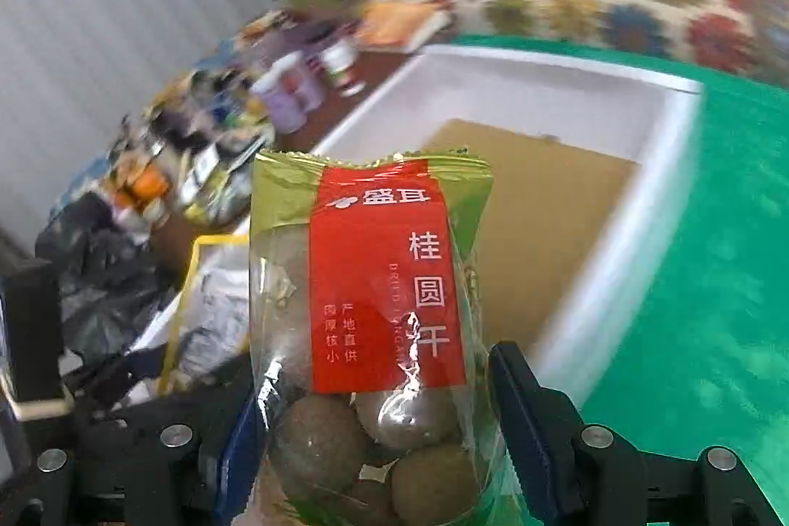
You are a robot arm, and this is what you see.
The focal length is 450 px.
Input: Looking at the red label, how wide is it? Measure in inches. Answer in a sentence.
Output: Side to side, the width of the red label is about 1.4 in.
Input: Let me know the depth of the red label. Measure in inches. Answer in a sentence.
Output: The photo places the red label at a depth of 4.1 in.
